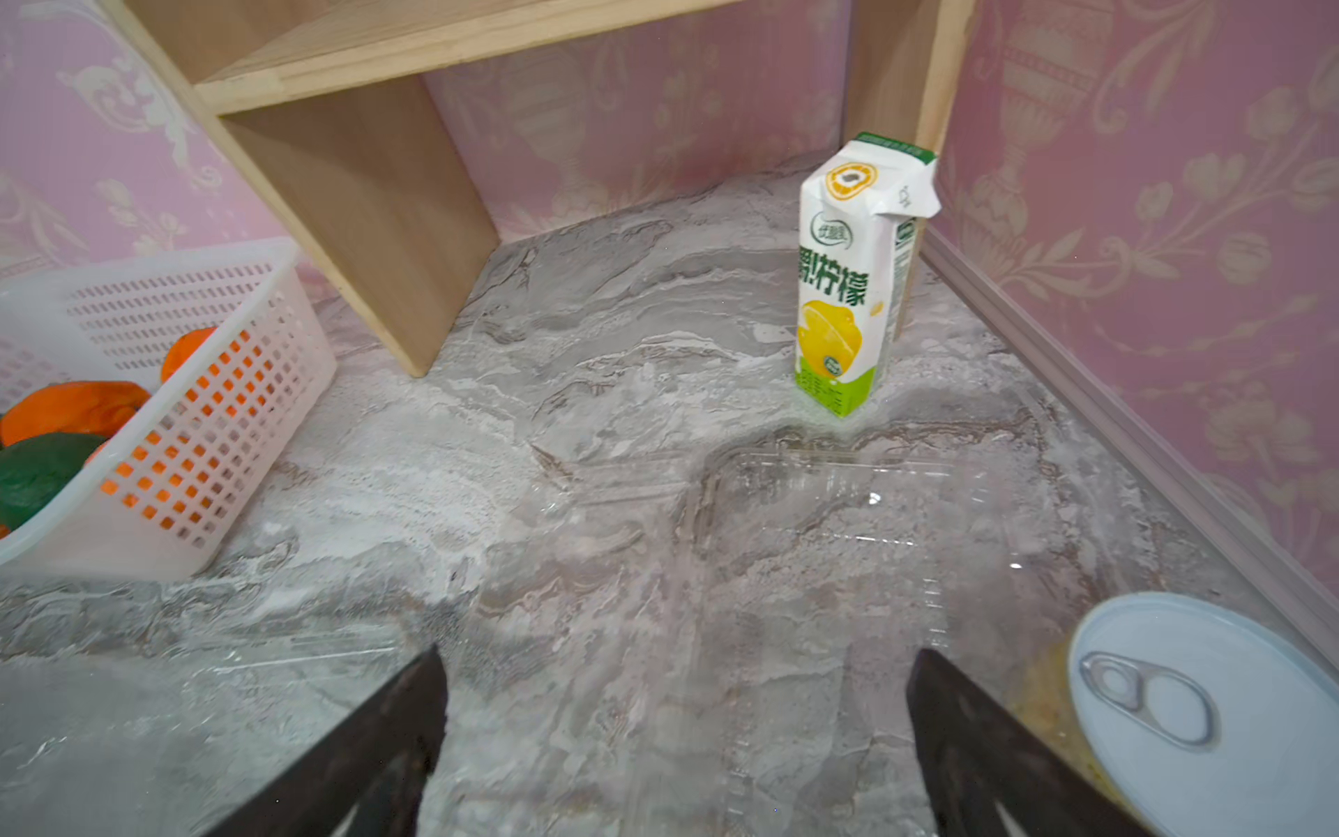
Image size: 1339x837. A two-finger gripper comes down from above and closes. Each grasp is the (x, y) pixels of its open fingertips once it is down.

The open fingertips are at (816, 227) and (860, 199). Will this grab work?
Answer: No

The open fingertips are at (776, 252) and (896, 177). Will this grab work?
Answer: Yes

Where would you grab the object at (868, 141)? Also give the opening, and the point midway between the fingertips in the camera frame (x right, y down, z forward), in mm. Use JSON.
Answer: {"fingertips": [[778, 225], [958, 227]], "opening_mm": 84, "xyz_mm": [97, -86, 236]}

